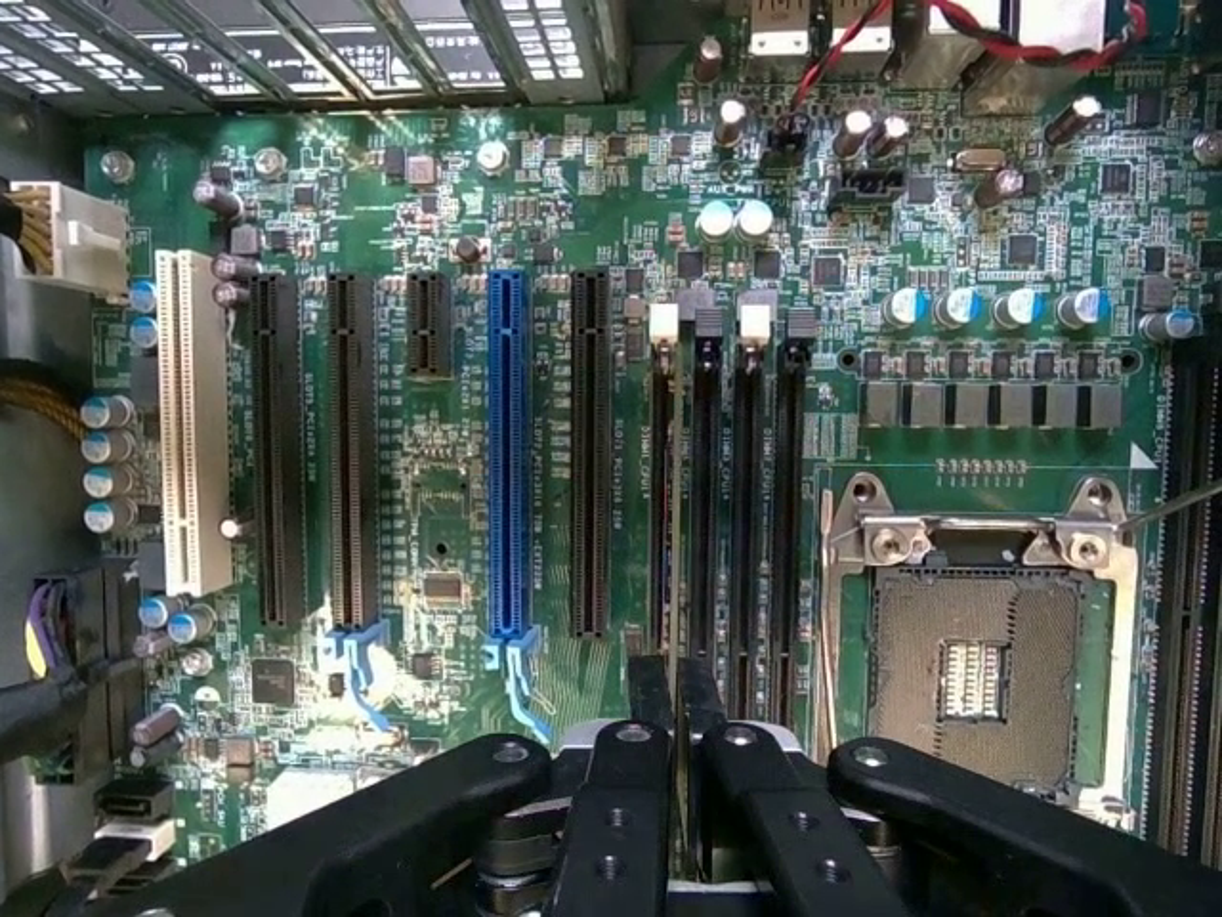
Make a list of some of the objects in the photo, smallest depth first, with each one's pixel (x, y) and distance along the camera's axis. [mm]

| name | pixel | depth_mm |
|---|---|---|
| black memory slot | [795, 358] | 173 |
| black memory slot | [749, 371] | 179 |
| white power connector | [88, 235] | 179 |
| black expansion slot | [428, 293] | 181 |
| white expansion slot | [191, 356] | 182 |
| black expansion slot | [1186, 782] | 183 |
| black expansion slot | [705, 417] | 184 |
| black expansion slot | [592, 383] | 184 |
| black memory slot | [661, 394] | 185 |
| green motherboard | [524, 405] | 185 |
| black expansion slot | [352, 379] | 185 |
| blue expansion slot | [508, 484] | 187 |
| black expansion slot | [279, 520] | 189 |

